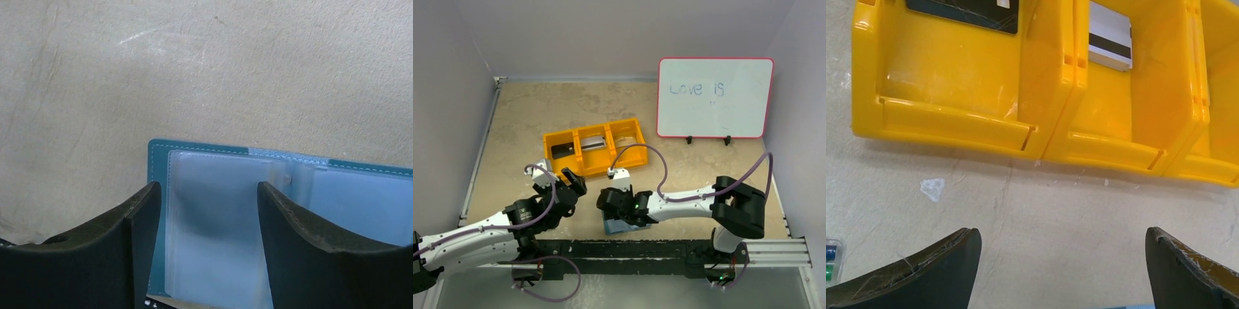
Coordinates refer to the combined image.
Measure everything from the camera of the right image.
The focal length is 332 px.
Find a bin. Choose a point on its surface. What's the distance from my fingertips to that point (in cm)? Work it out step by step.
Where the fingertips would meet: pixel (1061, 235), depth ≈ 14.8 cm
Bin: pixel (956, 124), depth ≈ 20.9 cm
Ahead = object depth − fingertip depth = 20.9 − 14.8 = 6.1 cm
Right of the fingertips ≈ -7.0 cm
Down from the fingertips ≈ -6.0 cm
Total distance = √(ahead² + right² + down²) = √(6.1² + (-7.0)² + (-6.0)²) = 11.1 cm
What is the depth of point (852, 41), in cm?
15.9
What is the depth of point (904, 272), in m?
0.091
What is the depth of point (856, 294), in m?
0.073
